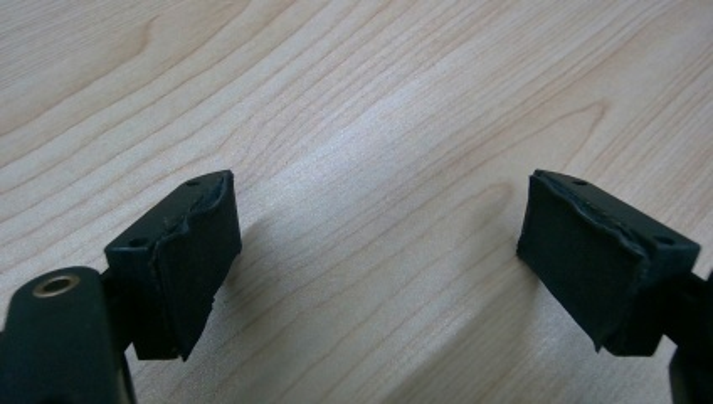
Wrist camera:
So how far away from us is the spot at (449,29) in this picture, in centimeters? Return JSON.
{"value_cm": 13.6}
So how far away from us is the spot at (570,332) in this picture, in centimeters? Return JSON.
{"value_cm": 9.3}
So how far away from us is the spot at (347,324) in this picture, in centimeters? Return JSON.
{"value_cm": 9.4}
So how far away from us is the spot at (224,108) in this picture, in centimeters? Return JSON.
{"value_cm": 12.0}
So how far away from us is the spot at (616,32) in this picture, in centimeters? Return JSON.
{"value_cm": 13.6}
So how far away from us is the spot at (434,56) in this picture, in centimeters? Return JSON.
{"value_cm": 13.1}
